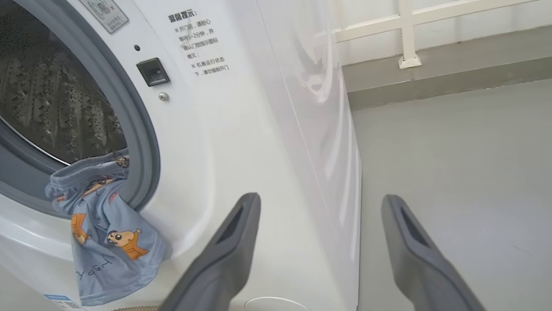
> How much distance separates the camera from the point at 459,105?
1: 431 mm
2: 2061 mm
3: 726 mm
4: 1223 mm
3
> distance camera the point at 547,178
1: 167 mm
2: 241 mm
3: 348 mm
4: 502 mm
4
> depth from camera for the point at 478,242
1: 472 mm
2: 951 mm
1
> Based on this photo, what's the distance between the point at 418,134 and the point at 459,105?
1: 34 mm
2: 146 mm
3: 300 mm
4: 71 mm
2
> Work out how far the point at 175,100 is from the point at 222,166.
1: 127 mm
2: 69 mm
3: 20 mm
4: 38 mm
2
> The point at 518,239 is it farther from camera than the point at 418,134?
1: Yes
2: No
2
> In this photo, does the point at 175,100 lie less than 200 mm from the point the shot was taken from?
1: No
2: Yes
1
